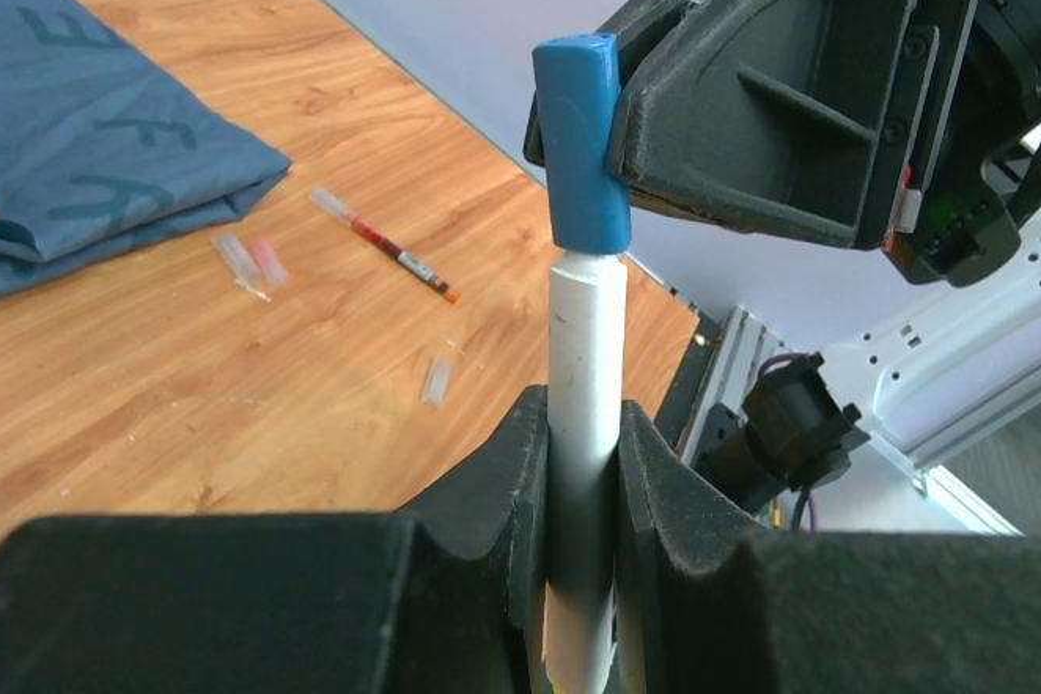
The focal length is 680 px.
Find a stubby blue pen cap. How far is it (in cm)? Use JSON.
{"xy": [577, 84], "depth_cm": 9.3}
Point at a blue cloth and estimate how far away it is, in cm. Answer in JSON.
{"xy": [77, 162], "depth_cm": 39.4}
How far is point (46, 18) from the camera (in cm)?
46.6
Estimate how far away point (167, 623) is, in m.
0.031
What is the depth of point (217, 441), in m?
0.377
